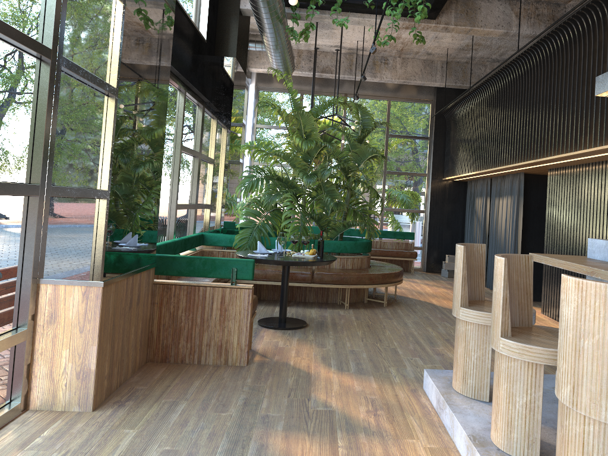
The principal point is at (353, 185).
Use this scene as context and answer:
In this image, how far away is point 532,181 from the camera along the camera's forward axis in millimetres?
8453

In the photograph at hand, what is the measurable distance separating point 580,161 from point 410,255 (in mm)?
5275

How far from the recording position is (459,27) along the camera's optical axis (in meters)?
7.52

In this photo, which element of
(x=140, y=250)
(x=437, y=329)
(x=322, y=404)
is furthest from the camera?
(x=437, y=329)

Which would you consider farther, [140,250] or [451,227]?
[451,227]

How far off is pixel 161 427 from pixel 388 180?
896 centimetres

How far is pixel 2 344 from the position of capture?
2.85 m

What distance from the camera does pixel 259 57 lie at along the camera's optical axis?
1067cm

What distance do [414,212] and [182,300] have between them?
7884mm

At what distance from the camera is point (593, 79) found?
5.38 meters

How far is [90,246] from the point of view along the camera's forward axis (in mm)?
3199

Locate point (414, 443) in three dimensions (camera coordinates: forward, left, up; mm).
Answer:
(3018, -348, -1474)

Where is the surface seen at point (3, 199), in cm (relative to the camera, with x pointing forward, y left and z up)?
(287, 191, -7)

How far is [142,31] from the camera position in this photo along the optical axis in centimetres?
358

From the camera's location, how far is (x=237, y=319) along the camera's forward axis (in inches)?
166

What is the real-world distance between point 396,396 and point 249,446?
1.26 meters

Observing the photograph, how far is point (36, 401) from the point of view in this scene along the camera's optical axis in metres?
3.14

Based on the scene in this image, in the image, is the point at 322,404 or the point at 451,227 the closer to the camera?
the point at 322,404

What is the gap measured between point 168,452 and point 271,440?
1.79 feet

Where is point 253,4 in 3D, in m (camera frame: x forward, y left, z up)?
(5.97, 1.15, 2.05)

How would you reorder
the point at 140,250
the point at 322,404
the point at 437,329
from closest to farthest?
the point at 322,404 → the point at 140,250 → the point at 437,329

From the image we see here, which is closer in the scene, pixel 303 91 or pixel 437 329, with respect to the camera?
pixel 437 329

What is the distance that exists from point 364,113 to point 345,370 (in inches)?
183
